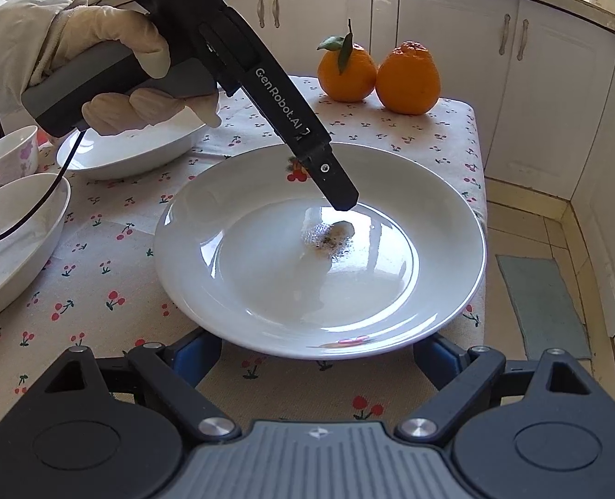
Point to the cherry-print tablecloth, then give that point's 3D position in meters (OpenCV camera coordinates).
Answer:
(100, 282), at (-0.132, 0.021, 0.190)

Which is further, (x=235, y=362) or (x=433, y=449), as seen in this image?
(x=235, y=362)

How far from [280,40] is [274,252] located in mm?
1176

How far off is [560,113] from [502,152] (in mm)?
268

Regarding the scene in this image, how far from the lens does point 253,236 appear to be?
187 mm

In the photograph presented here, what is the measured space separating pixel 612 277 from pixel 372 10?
1.068 m

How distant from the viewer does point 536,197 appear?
1069 millimetres

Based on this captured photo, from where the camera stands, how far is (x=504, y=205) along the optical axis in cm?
114.8

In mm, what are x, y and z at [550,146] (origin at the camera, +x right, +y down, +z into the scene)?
(837, -358, 931)

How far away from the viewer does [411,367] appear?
5.79 inches

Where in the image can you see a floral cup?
(8, 158)

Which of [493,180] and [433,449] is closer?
[433,449]

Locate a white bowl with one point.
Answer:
(132, 153)

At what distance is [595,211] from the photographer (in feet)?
2.619

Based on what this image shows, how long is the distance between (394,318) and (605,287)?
936 mm

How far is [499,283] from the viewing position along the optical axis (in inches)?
34.53

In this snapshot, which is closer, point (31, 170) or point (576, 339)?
point (31, 170)

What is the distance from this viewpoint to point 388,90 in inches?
14.51

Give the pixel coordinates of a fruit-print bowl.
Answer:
[3, 250]

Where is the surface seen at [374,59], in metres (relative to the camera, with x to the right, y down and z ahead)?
(0.219, -0.636, 1.006)

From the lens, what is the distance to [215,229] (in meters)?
0.187

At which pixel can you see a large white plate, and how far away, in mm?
(367,301), 152 mm
